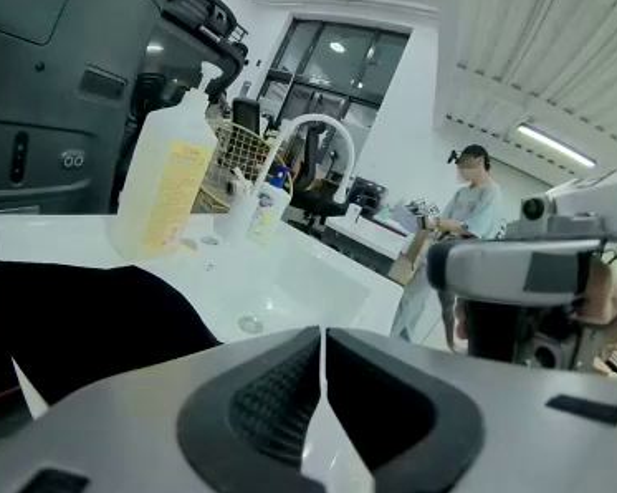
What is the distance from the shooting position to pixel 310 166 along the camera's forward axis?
6.736 feet

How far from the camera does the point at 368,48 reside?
14.944 ft

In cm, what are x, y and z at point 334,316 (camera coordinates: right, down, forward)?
(7.1, 19.4, 68.4)

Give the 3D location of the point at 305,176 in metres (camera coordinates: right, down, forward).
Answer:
(-0.031, -0.586, 2.030)

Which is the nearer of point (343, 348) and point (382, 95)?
point (343, 348)

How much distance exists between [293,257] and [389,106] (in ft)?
15.742

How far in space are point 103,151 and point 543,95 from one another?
3.946 m

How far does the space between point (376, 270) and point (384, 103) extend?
438.4cm

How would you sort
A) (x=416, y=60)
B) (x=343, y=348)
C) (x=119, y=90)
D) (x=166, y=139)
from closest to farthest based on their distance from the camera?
(x=343, y=348)
(x=166, y=139)
(x=119, y=90)
(x=416, y=60)

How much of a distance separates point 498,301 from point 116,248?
45.6 centimetres

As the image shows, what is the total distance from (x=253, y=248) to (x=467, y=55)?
10.803 feet

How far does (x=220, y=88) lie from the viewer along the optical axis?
0.970m

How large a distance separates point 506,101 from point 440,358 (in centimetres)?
376.8

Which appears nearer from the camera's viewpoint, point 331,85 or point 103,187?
point 103,187

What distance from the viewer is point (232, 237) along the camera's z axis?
1.854 feet

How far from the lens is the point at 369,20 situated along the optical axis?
411.2 cm

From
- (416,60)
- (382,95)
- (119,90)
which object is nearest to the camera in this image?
(119,90)

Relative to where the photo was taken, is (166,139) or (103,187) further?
(103,187)

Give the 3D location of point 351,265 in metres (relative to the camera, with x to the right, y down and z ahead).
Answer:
(0.125, 0.057, 0.728)

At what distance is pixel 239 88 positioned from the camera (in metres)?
5.573

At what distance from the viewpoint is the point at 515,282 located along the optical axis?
3.66 inches

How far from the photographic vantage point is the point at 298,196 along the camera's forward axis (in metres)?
2.163

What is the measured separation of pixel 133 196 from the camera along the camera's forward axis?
1.031ft
